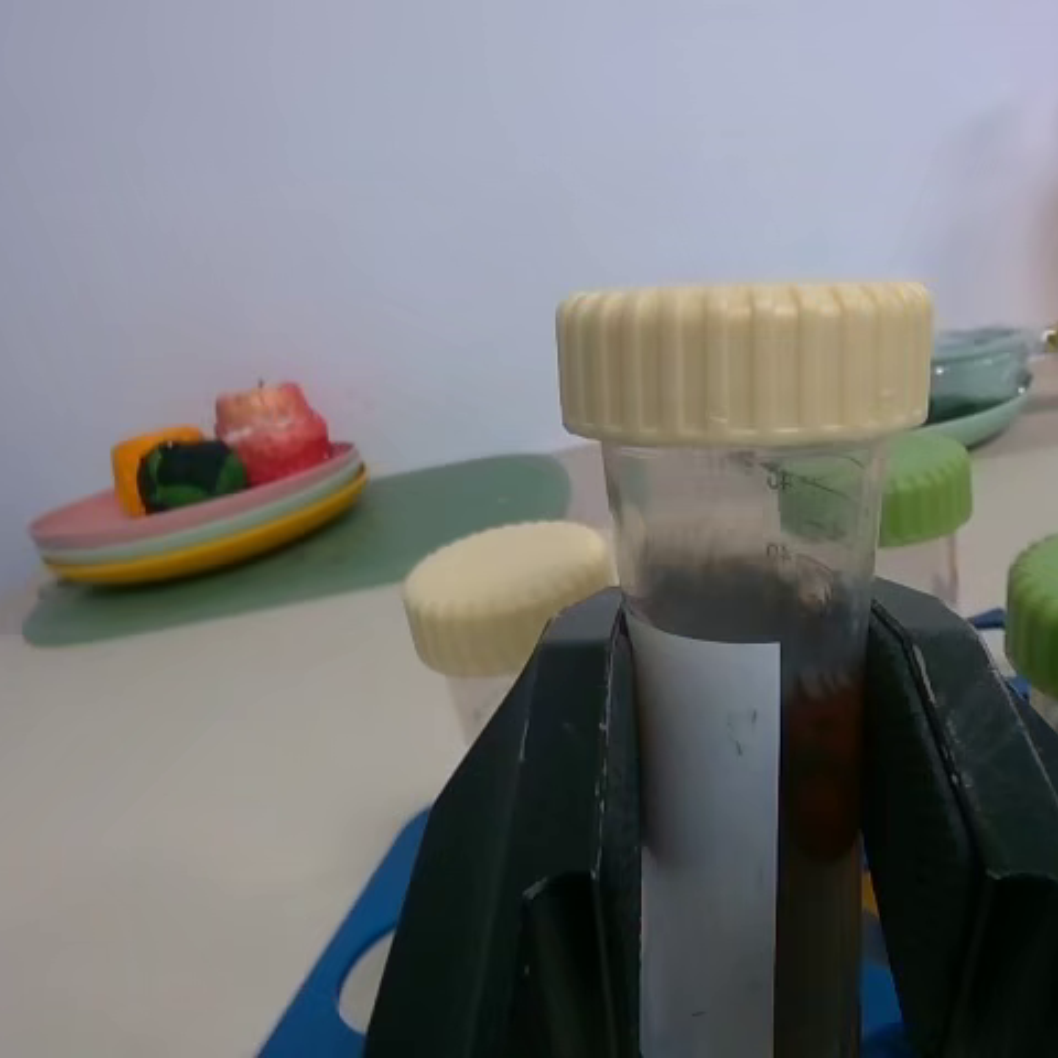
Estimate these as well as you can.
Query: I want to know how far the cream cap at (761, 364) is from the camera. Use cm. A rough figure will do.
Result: That's 7 centimeters.
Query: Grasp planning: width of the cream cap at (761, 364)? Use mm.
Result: That'd be about 12 millimeters.
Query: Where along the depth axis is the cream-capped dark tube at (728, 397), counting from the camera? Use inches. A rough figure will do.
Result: 3 inches or so.
